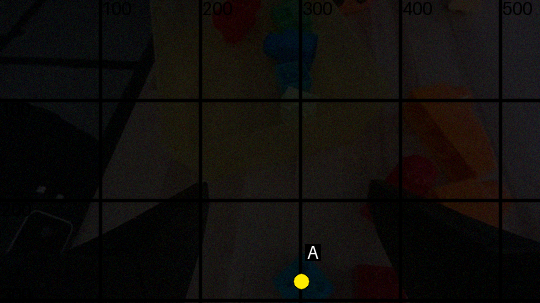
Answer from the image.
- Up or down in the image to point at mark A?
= down
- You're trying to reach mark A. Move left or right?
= right
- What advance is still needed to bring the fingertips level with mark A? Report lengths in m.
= 0.051
